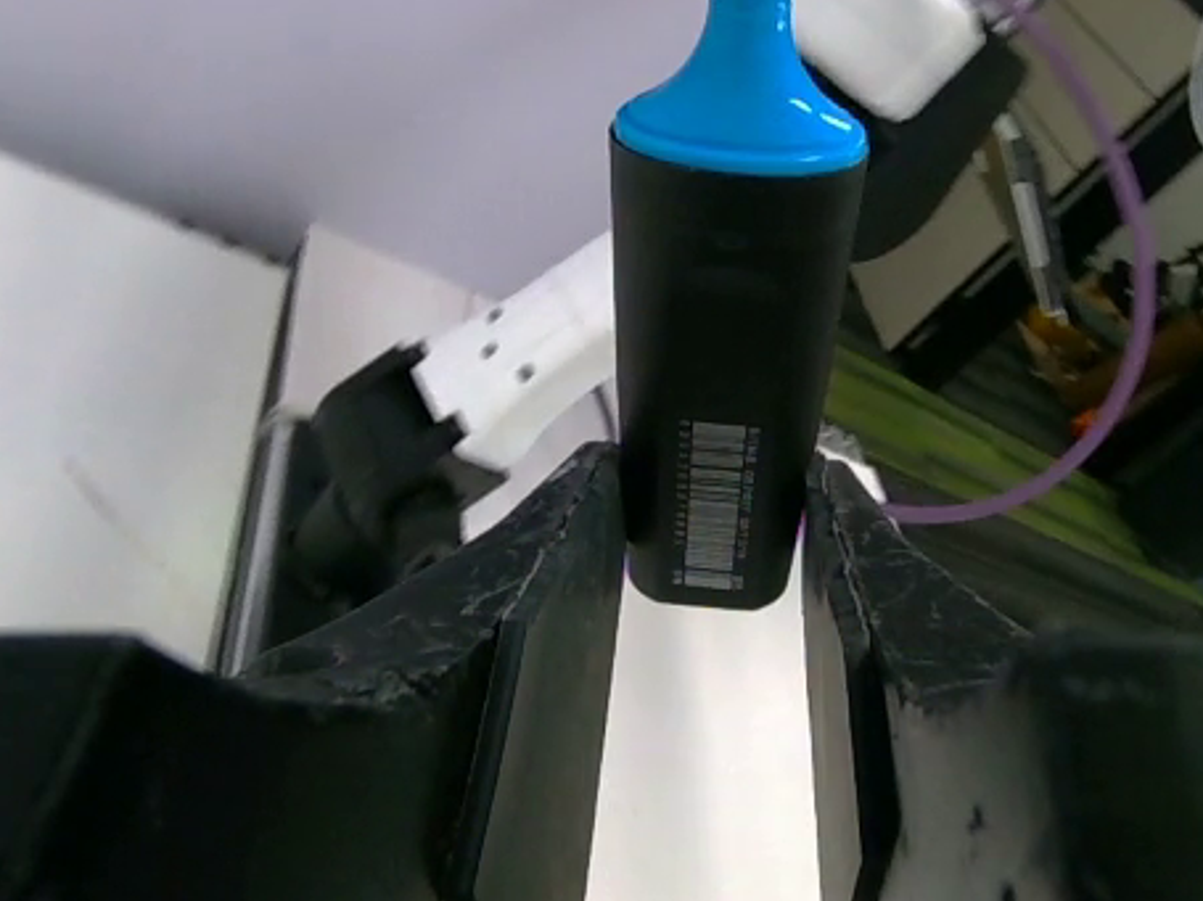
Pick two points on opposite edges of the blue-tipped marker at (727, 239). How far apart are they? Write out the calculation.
Real size ~ 2.7 cm
Edges: (614, 239), (852, 239)
Apparent size = 852 - 614 = 238 px
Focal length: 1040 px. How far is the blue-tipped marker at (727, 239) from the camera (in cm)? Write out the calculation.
Depth = focal length * real size / apparent size = 1040 * 2.7 / 238 = 11.8 cm
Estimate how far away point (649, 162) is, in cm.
10.9
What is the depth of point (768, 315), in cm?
12.2
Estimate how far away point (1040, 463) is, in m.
3.937
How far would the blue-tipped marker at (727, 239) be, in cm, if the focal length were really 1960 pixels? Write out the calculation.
Depth = focal length * real size / apparent size = 1960 * 2.7 / 238 = 22.2 cm
